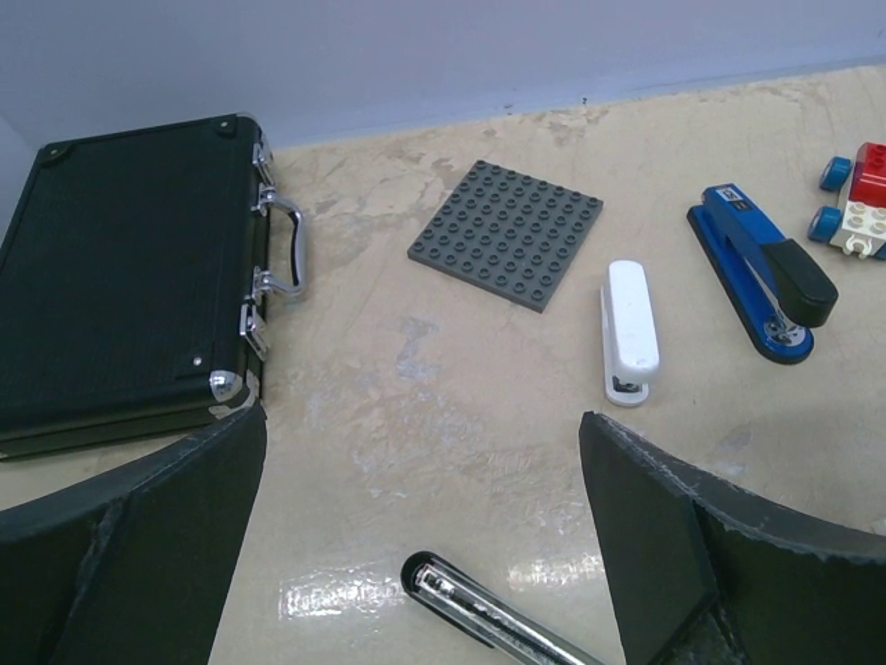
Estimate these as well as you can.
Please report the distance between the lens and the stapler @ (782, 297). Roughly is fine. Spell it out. thirty-seven centimetres
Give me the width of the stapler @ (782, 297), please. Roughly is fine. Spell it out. six centimetres
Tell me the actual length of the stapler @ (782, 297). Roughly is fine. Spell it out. fourteen centimetres
